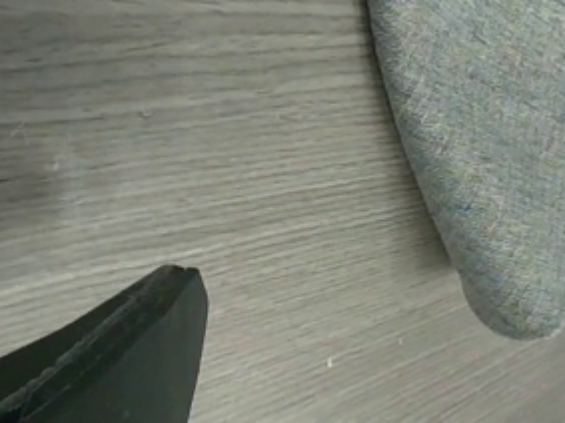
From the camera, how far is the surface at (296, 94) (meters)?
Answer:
~0.195 m
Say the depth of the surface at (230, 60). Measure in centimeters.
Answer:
~17.8 cm
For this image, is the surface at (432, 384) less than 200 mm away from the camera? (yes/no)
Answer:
no
